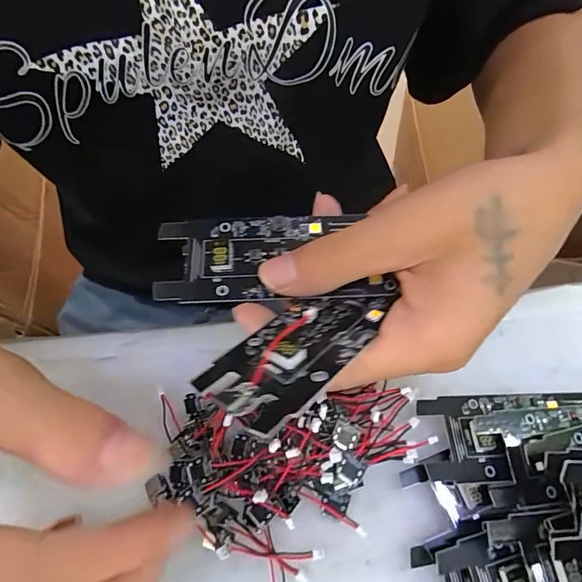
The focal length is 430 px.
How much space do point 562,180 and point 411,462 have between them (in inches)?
5.49

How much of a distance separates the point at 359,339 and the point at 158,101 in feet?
0.732

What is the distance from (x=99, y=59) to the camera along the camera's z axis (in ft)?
0.828

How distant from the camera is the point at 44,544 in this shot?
127mm

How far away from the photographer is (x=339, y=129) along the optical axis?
12.04 inches

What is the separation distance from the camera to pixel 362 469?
0.199m

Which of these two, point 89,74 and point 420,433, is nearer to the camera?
point 420,433

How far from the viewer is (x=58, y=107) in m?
0.265

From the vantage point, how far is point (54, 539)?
12.9 cm

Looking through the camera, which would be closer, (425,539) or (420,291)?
(420,291)

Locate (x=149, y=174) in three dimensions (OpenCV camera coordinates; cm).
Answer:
(-12.3, -10.3, 38.1)

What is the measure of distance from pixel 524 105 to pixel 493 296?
14.0 centimetres

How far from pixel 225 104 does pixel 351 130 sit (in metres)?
0.090

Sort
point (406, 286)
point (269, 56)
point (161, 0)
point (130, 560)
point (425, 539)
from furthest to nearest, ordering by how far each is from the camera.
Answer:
1. point (269, 56)
2. point (161, 0)
3. point (425, 539)
4. point (406, 286)
5. point (130, 560)

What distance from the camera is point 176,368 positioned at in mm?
253

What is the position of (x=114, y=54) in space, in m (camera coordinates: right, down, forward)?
(-0.103, -0.140, 0.250)

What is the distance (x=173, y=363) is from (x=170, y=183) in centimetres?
19.0

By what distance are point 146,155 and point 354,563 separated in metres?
0.334

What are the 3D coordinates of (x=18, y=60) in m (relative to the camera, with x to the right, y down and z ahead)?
(-0.148, -0.126, 0.236)

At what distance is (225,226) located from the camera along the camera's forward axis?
0.190 m

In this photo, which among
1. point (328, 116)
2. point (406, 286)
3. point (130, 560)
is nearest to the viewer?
point (130, 560)

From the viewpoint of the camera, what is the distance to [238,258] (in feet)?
0.605
